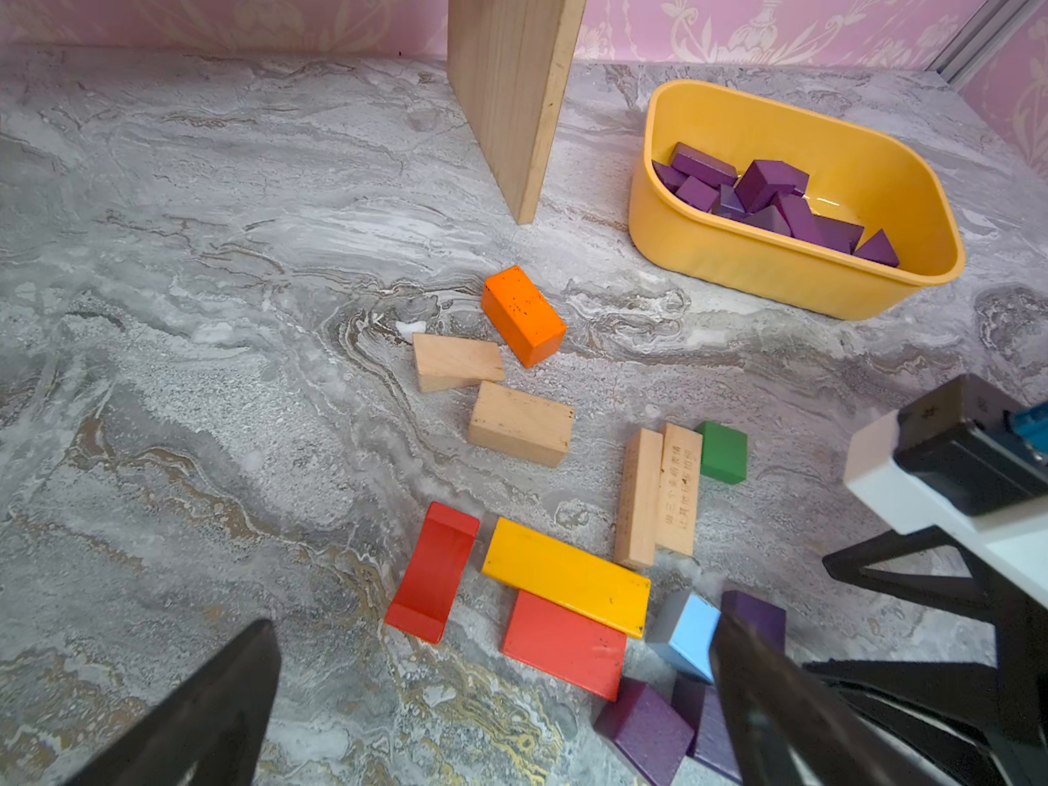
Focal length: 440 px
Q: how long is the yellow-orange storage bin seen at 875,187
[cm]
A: 25 centimetres.
